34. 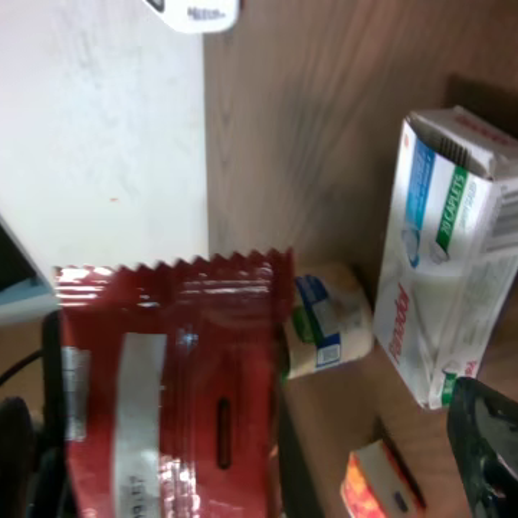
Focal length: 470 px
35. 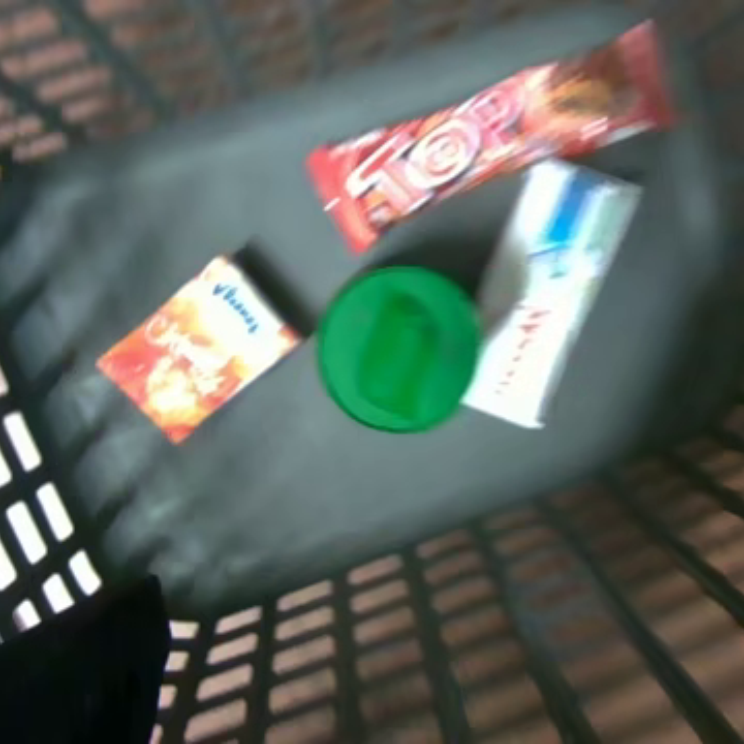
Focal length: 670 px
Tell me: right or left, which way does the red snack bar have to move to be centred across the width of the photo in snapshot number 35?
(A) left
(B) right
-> A
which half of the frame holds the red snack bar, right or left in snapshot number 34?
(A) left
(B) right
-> A
